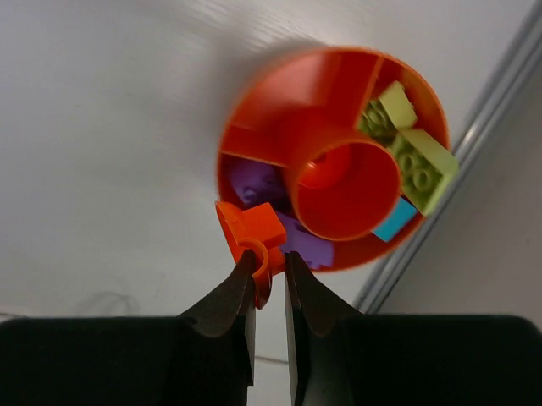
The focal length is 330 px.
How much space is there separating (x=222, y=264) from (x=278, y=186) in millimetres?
130

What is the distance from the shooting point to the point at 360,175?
0.26 metres

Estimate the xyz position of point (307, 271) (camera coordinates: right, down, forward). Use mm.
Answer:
(10, 22, 113)

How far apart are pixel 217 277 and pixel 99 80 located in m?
0.21

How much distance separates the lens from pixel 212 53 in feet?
0.82

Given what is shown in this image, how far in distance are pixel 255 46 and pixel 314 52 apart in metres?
0.04

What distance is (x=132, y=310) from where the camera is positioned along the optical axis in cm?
35.3

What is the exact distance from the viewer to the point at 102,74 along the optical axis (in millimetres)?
248

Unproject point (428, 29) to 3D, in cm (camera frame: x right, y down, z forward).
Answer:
(12.0, -14.1, 26.2)

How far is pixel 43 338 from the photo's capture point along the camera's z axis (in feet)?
0.11

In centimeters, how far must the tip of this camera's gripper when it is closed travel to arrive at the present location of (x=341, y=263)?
10.9

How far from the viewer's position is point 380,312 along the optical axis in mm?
435

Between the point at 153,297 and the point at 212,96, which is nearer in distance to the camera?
the point at 212,96

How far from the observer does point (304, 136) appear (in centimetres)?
22.4

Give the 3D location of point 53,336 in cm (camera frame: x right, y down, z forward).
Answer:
(-2.2, 1.3, 3.3)

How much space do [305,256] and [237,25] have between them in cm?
17.6

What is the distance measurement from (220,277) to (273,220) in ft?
0.71

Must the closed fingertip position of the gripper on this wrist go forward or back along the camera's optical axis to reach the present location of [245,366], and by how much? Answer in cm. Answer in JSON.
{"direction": "back", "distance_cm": 7.2}

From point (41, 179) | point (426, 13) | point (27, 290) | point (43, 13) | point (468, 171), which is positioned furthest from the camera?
point (468, 171)

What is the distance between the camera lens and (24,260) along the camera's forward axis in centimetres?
31.0

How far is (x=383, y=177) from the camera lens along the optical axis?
229mm

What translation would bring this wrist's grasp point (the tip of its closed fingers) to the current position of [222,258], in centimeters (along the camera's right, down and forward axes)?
(-5.3, 3.0, 18.8)

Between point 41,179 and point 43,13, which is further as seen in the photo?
point 41,179

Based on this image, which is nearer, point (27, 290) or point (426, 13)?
point (426, 13)

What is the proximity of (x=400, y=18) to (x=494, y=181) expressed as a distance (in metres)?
0.19

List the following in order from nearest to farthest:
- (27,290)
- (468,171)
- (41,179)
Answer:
(41,179), (27,290), (468,171)

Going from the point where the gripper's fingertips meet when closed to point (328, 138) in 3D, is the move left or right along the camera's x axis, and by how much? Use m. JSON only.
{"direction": "right", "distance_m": 0.034}
